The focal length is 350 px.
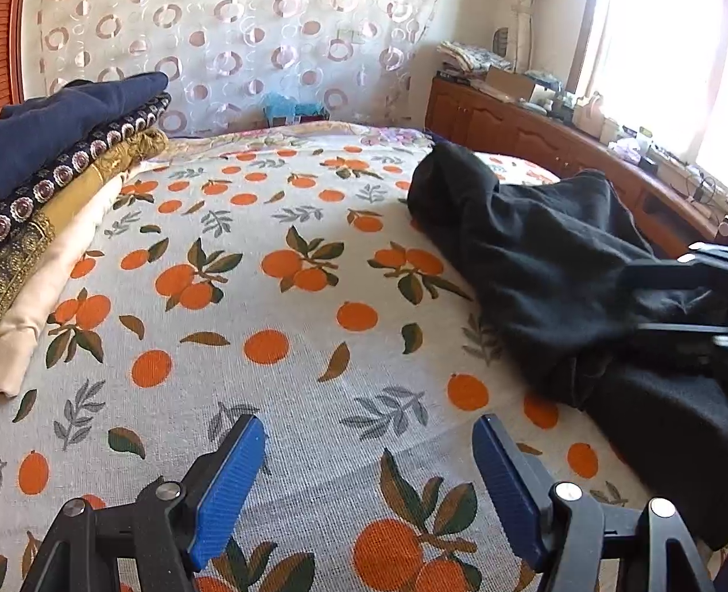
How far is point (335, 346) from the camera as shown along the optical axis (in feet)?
0.51

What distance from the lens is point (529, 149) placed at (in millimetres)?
1472

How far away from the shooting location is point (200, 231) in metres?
0.21

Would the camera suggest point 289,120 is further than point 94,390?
Yes

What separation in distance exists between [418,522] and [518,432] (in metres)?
0.06

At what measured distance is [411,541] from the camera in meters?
0.10

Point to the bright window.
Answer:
(681, 61)

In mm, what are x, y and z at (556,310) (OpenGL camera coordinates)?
(101, -6, -167)

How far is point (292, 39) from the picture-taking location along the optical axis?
5.038ft

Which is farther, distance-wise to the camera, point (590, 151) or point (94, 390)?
point (590, 151)

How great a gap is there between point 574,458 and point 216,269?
0.680 feet

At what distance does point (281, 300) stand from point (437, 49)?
2.29 meters

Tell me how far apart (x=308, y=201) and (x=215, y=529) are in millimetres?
231

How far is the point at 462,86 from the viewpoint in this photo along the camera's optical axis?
1.77m

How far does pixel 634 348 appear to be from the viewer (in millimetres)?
143

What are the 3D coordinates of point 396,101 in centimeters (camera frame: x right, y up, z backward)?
(19.5, 121.5, -196.6)

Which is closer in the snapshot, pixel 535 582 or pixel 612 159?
pixel 535 582

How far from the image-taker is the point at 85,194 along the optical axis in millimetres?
177

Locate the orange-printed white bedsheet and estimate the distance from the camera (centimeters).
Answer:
(320, 313), 17.1 centimeters
